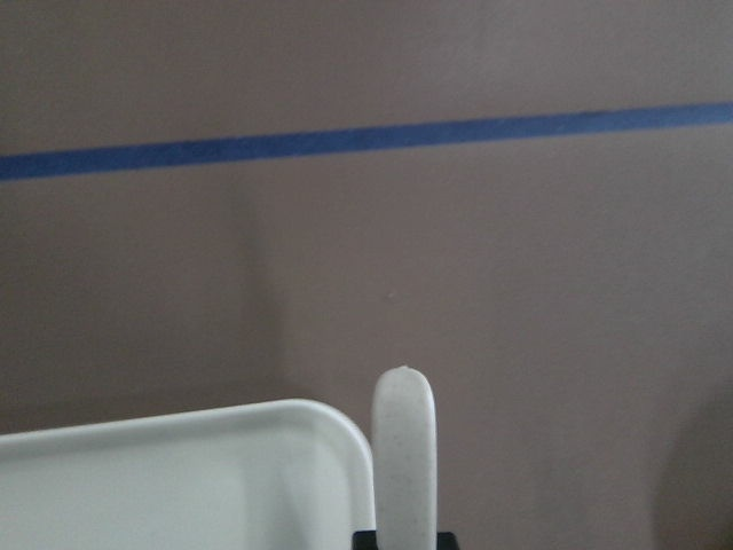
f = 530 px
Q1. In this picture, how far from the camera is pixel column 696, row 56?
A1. 0.308 m

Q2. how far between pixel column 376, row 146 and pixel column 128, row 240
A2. 0.125 m

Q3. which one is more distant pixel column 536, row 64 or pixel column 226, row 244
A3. pixel column 536, row 64

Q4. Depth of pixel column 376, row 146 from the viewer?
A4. 0.267 m

